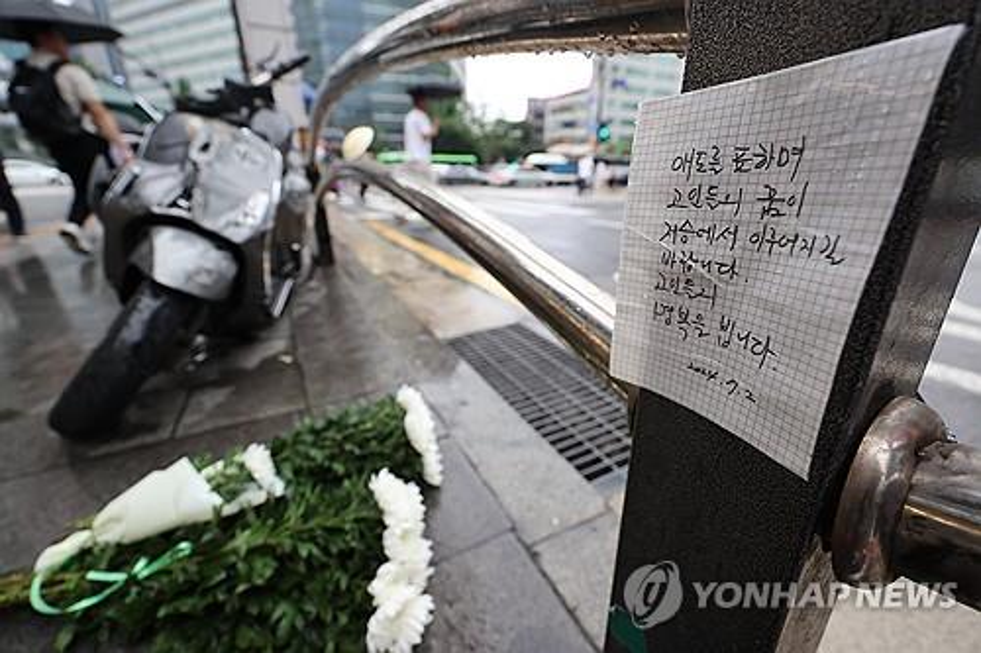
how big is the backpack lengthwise Roughly 0.44 m.
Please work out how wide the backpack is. The backpack: about 0.24 m.
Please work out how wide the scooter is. I'd estimate 0.64 m.
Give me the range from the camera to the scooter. It's about 1.51 m away.
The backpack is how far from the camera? Roughly 2.73 m.
